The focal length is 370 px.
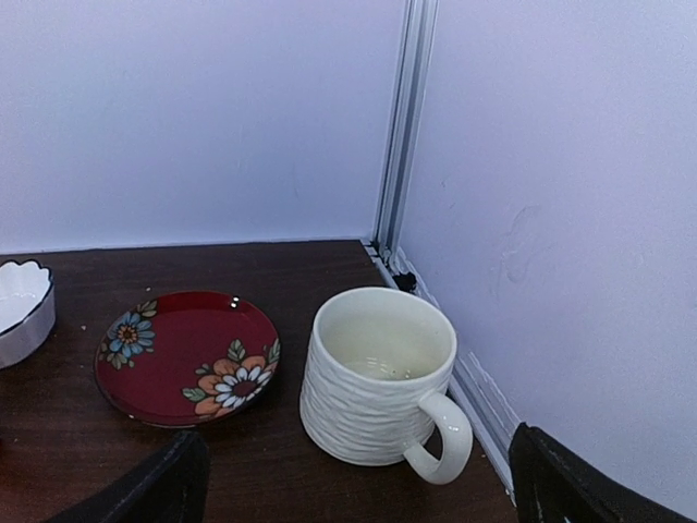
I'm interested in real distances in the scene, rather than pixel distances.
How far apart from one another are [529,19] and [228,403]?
0.40 metres

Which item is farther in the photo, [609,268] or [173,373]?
[173,373]

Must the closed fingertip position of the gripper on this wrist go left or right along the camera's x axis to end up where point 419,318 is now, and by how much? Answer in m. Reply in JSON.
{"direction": "right", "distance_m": 0.044}

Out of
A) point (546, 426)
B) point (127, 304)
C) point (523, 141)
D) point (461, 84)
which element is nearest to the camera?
point (546, 426)

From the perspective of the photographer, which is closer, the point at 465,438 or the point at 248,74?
the point at 465,438

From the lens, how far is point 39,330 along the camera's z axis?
24.8 cm

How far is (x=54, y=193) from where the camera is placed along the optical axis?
0.38 m

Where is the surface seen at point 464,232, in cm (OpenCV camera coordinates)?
(11.9, -2.8, 38.6)

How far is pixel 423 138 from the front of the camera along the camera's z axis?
1.506 feet

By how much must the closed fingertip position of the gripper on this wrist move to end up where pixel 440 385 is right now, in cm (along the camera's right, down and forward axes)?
(4.8, 1.8, 10.9)

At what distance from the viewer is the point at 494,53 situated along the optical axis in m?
0.30

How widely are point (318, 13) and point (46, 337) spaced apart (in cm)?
46.8

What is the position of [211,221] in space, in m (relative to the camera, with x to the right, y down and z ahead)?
(-0.193, -0.050, 0.476)

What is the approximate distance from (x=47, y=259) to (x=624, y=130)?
2.038ft

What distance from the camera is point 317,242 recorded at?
500mm

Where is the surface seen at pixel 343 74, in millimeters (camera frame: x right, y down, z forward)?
(-13, -235, 433)

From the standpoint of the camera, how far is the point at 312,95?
0.44m

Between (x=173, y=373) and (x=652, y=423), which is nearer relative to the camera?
(x=652, y=423)

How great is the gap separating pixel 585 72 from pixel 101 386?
42.5 cm

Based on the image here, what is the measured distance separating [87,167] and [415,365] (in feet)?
1.50

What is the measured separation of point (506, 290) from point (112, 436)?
0.35 m

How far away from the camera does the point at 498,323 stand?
1.094 ft

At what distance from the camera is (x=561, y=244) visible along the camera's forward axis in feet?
0.84

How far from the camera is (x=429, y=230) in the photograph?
460 millimetres

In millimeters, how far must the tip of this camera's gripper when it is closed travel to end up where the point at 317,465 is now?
155

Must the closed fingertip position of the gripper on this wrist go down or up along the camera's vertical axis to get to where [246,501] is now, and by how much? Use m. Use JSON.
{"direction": "down", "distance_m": 0.096}

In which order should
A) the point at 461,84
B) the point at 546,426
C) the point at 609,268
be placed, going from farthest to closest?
1. the point at 461,84
2. the point at 546,426
3. the point at 609,268
